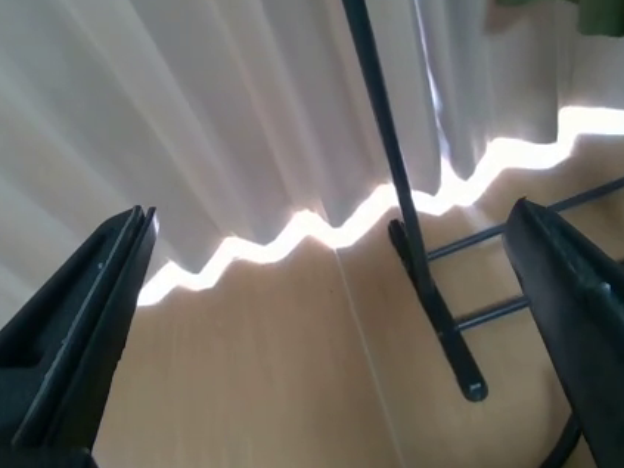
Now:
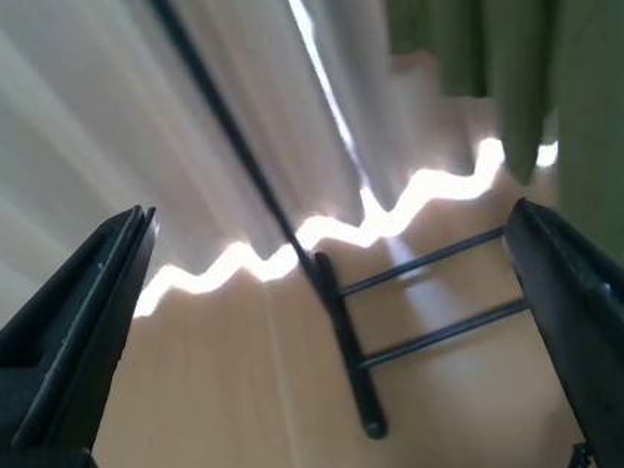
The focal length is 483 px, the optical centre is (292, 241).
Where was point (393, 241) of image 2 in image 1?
[469, 209]
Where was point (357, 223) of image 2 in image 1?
[433, 191]
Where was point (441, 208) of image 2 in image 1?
[517, 177]
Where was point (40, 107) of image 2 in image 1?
[136, 54]
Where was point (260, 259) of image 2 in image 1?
[330, 226]
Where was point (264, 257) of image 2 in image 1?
[336, 224]
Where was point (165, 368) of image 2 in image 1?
[235, 338]
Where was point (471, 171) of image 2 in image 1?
[553, 138]
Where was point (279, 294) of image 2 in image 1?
[351, 261]
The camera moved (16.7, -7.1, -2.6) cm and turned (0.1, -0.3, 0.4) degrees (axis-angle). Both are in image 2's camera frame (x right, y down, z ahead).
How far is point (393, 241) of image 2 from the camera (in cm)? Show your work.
Same point in image 1: (469, 209)
Lens distortion: small
Without the rotation = (469, 209) rotated by (-0.1, 0.3, -0.4) degrees = (472, 209)
Parallax in x = 472 - 393 = 79 px
Pixels from centre = 472 - 292 = 180 px
Depth = (focal length * move right - pixels from centre * move ahead) / parallax = (483 * 16.7 - 180 * (-2.6)) / 79 = (8066.1 - (-468)) / 79 = 8534.1 / 79 = 108.0 cm
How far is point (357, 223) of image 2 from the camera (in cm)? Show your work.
Same point in image 1: (433, 191)
Lens distortion: small
Without the rotation = (433, 191) rotated by (-0.1, 0.3, -0.4) degrees = (435, 191)
Parallax in x = 435 - 357 = 78 px
Pixels from centre = 435 - 292 = 143 px
Depth = (focal length * move right - pixels from centre * move ahead) / parallax = (483 * 16.7 - 143 * (-2.6)) / 78 = (8066.1 - (-371.8)) / 78 = 8437.9 / 78 = 108.2 cm
